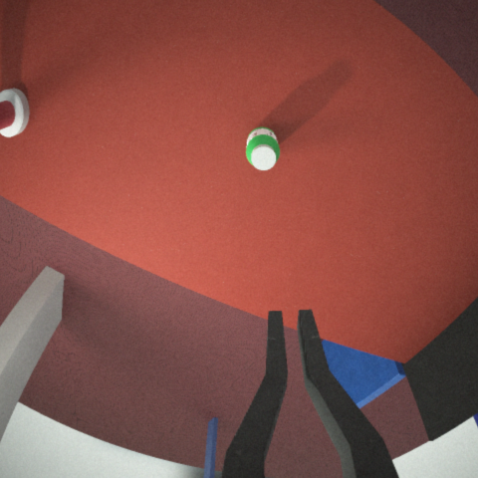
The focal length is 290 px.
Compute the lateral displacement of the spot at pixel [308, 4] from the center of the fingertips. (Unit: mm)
right 61mm

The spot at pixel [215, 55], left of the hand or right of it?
left

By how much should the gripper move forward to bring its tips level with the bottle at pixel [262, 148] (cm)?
26cm

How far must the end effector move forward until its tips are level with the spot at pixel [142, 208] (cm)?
36cm

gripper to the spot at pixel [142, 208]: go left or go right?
left

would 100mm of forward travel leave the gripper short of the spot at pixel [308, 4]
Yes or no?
yes

